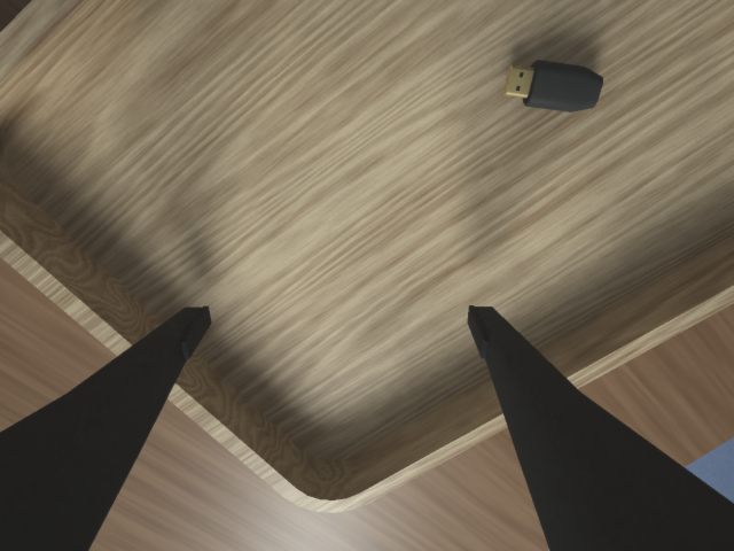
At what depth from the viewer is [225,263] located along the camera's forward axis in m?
0.155

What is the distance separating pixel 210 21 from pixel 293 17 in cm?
2.3

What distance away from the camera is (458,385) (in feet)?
0.596

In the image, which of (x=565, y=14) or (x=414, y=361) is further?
(x=414, y=361)

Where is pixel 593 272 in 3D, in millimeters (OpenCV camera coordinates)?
(83, -1, 163)

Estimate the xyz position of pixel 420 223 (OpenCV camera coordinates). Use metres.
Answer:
(0.018, -0.018, 0.153)

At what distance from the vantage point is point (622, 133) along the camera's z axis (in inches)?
5.65

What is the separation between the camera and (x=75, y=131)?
0.136m

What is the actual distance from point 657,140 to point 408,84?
83 mm

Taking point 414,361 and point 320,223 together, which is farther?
point 414,361

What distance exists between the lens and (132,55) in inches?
5.04

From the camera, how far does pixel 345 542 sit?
8.74 inches

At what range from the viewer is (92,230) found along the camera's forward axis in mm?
148

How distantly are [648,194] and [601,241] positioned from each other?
2.1 cm

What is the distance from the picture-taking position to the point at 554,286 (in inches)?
6.50

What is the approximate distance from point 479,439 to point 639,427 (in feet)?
0.282

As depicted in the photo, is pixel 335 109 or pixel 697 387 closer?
pixel 335 109

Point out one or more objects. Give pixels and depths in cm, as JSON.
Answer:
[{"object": "tray", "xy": [367, 206], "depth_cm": 14.9}, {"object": "plug", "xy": [554, 86], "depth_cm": 13.0}]
